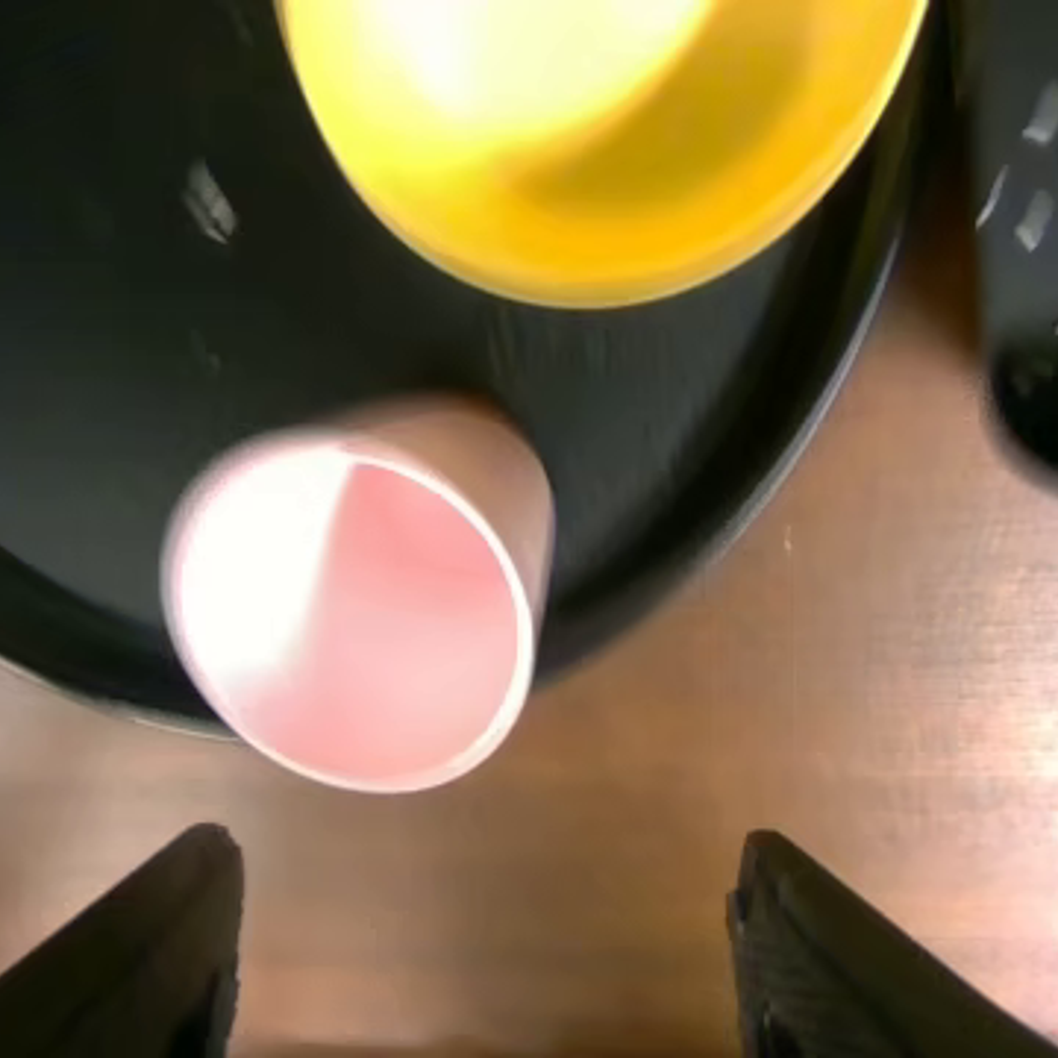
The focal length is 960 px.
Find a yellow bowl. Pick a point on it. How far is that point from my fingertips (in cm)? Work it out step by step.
Where the fingertips would meet: at (477, 877), depth ≈ 9.5 cm
Yellow bowl: at (589, 145), depth ≈ 22.5 cm
Forward = object depth − fingertip depth = 22.5 − 9.5 = 13.0 cm
Right of the fingertips ≈ 2.6 cm
Down from the fingertips ≈ -12.5 cm
Distance = √(forward² + right² + down²) = √(13.0² + 2.6² + (-12.5)²) = 18.2 cm
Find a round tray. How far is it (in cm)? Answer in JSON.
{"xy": [27, 265], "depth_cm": 28.2}
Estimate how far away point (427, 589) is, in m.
0.231
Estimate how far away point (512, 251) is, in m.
0.210
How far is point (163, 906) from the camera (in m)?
0.079
